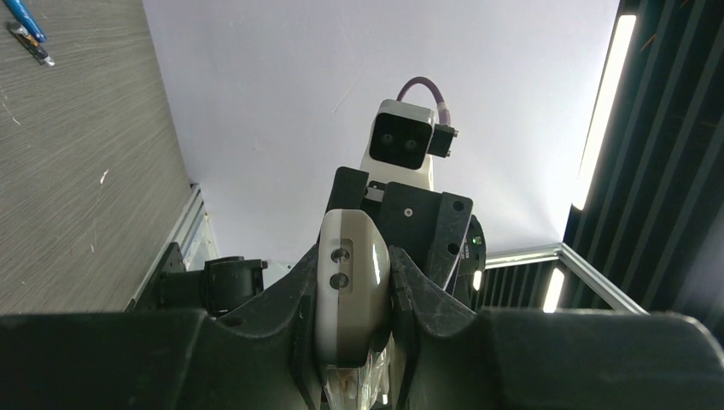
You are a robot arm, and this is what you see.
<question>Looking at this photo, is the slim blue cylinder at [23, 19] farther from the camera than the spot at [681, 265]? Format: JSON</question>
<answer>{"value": false}</answer>
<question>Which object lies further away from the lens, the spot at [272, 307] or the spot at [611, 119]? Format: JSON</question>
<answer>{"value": "spot at [611, 119]"}</answer>
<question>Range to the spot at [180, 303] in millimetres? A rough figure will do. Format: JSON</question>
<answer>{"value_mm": 524}</answer>
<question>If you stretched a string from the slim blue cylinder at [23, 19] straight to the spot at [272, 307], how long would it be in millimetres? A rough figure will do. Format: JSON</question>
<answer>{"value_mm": 411}</answer>
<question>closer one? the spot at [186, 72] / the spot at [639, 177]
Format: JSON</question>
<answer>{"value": "spot at [186, 72]"}</answer>
